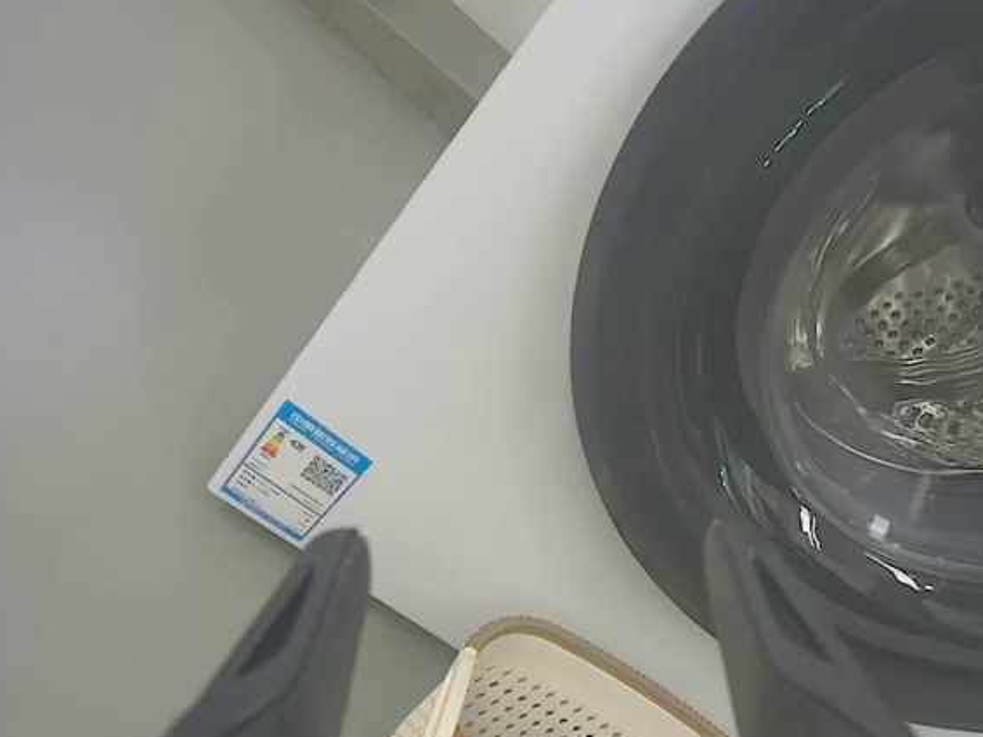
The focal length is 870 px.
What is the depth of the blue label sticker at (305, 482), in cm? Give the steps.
Real span ≈ 6.4 cm
Opposite edges: (254, 444), (334, 504)
Span in the image = √((334 − 254)² + (504 − 444)²) = 100 px
Distance from the camera = focal length × real span / span in the image = 870 × 6.4 / 100 = 55.7 cm
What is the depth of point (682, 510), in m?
0.489
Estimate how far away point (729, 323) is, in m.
0.445
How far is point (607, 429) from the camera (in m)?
0.463
